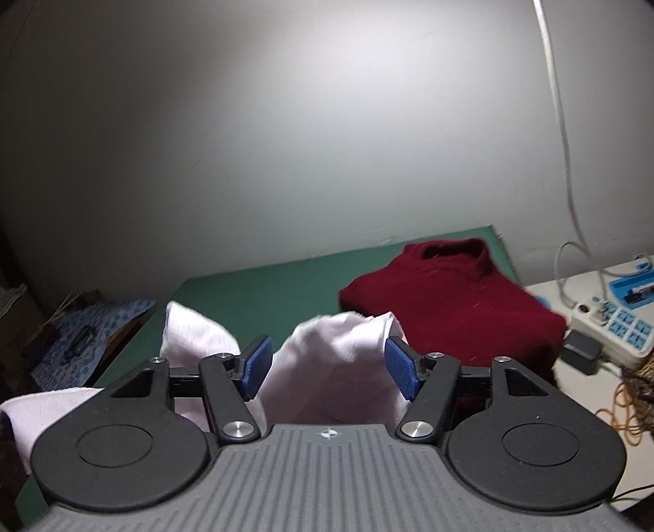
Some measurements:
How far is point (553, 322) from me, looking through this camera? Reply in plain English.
Close to 21 cm.

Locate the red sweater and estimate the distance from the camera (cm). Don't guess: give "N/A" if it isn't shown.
(449, 303), 29 cm

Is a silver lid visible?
No

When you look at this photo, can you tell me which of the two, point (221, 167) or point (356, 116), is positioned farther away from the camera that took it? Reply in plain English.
That's point (221, 167).

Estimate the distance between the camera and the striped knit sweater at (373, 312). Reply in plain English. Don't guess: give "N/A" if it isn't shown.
N/A

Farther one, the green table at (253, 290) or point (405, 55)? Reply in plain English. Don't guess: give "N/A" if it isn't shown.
That would be the green table at (253, 290).

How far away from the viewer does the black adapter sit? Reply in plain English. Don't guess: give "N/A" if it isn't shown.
Estimated at 31 cm.

